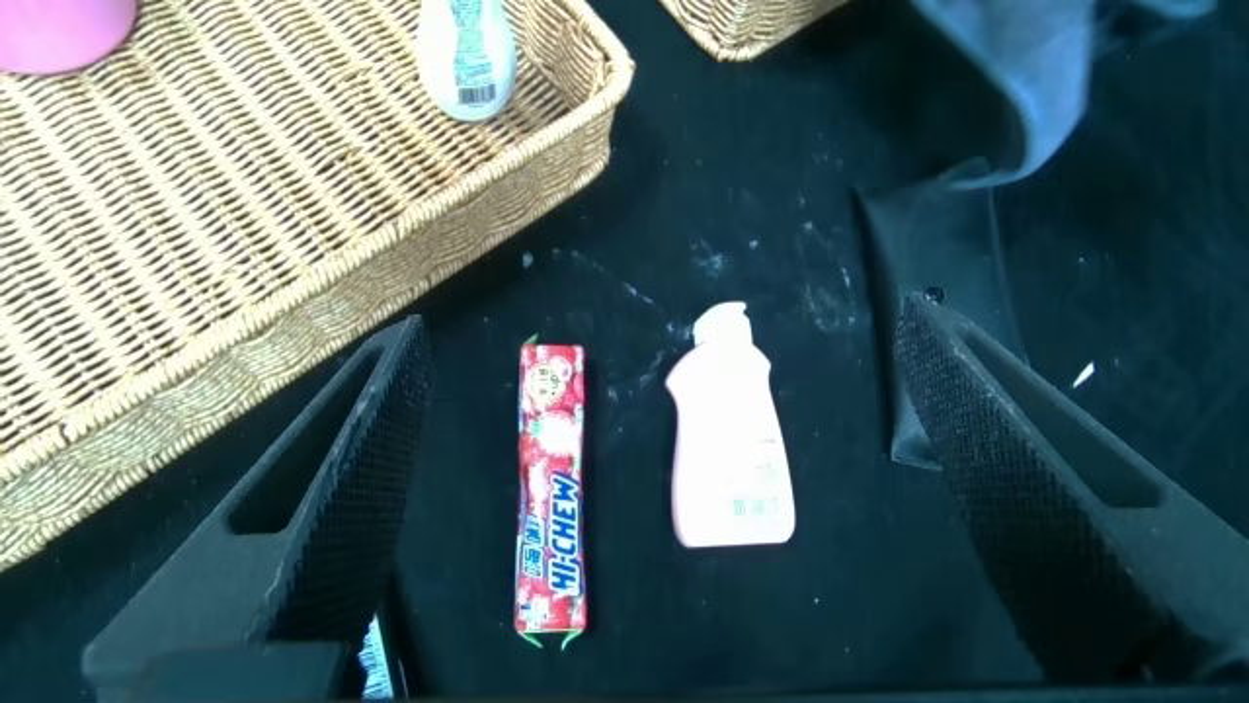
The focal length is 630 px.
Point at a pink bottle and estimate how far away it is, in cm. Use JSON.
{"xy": [728, 459], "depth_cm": 28.1}
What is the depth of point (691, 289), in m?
0.338
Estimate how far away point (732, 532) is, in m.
0.271
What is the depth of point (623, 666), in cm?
27.4
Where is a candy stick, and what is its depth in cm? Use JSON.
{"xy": [553, 487], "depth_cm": 27.7}
